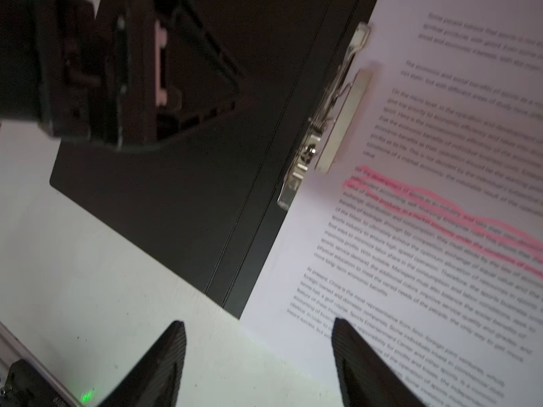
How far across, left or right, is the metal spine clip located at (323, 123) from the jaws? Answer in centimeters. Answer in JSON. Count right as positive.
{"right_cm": 5.7}
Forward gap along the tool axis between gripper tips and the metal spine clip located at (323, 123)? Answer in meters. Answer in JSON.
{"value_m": 0.129}
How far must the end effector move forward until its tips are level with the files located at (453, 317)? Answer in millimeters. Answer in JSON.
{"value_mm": 47}
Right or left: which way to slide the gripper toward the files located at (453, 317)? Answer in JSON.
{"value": "right"}
